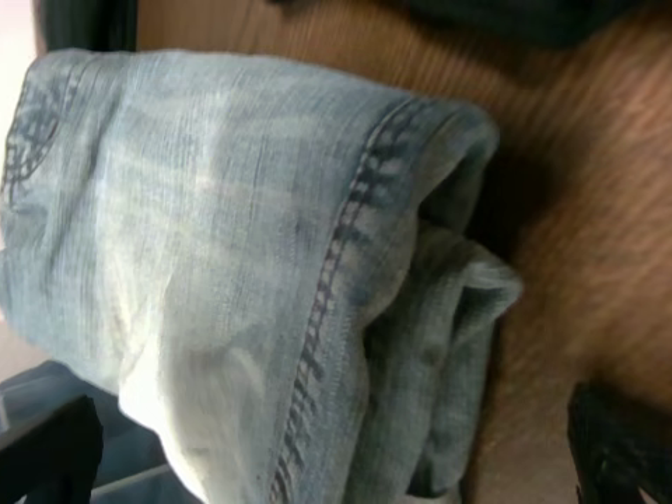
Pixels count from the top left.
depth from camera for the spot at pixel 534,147 Roughly 10.0 centimeters
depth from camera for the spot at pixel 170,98 Roughly 14.8 centimeters
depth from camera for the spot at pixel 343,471 Roughly 9.0 centimeters
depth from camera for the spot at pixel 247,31 Roughly 17.1 centimeters
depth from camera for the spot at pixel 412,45 Roughly 11.8 centimeters
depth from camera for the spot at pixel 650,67 Roughly 8.2 centimeters
